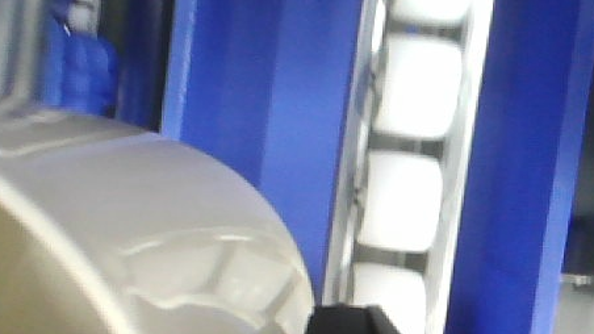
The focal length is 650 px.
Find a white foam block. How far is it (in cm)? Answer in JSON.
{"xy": [423, 74], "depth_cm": 20.6}
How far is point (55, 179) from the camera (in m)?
0.085
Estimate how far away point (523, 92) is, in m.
0.663
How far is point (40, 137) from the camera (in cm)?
9.7
